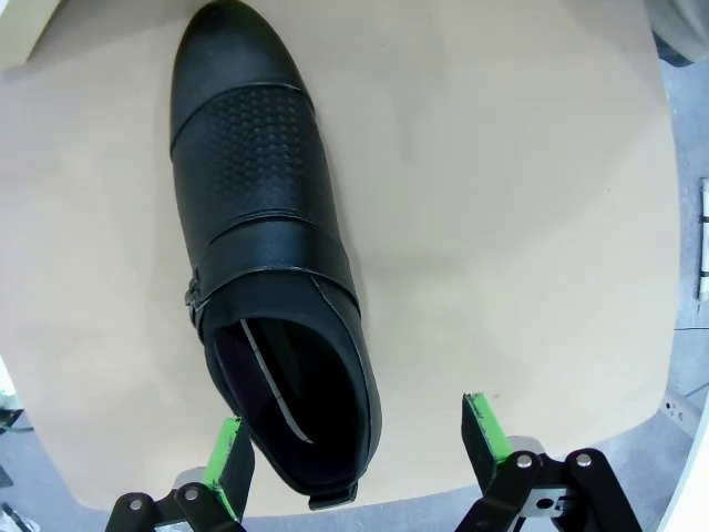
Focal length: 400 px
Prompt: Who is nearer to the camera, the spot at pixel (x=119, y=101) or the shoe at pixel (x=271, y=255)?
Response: the shoe at pixel (x=271, y=255)

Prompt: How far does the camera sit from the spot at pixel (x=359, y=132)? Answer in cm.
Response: 22.8 cm

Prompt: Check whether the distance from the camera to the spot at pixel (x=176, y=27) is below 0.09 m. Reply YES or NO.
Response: NO

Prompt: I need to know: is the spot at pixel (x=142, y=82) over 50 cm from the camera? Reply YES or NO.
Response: NO

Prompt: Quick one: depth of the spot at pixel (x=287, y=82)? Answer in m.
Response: 0.182 m

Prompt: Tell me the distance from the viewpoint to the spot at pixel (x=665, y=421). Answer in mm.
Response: 1319 mm

